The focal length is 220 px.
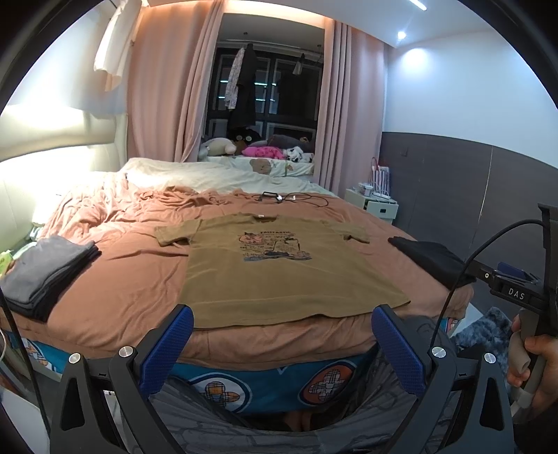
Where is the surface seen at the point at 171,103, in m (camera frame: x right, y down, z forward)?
(-0.888, -1.121, 1.318)

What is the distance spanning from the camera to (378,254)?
2.214 feet

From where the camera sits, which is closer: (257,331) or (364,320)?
(257,331)

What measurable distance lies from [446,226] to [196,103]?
7.159ft

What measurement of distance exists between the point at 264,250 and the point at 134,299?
377 mm

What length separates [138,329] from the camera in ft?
0.970

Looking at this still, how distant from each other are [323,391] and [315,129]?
296.9 centimetres

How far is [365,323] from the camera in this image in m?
0.395

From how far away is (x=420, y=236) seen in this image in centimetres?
156.6

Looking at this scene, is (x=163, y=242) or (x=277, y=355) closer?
(x=277, y=355)

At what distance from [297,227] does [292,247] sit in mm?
181

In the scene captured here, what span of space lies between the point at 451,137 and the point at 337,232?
1452 mm

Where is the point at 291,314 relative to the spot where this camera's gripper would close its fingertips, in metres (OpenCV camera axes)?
(0.020, 0.098, 0.248)

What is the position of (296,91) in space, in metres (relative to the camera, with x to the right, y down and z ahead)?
(0.219, -2.046, 2.413)

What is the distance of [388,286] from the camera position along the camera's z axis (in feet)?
1.608

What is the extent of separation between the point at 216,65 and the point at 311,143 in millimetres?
1658

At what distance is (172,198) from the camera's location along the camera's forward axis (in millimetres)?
1007

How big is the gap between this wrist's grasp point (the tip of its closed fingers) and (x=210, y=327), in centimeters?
25.3

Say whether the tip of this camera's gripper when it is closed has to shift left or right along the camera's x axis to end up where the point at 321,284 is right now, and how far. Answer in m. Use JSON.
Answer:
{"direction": "right", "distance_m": 0.092}

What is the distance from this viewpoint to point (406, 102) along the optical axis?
1546 mm

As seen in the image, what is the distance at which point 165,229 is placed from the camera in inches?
26.96

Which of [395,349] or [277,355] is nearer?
[395,349]

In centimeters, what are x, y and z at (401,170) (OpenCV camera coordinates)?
(115.5, -67.4, 174.6)

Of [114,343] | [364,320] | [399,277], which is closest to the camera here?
[114,343]

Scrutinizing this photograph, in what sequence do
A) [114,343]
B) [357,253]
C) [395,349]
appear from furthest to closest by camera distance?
1. [357,253]
2. [114,343]
3. [395,349]

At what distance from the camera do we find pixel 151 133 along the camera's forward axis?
140.8 centimetres

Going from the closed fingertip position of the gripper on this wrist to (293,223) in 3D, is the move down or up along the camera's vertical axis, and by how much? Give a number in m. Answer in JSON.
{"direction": "up", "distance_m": 0.106}
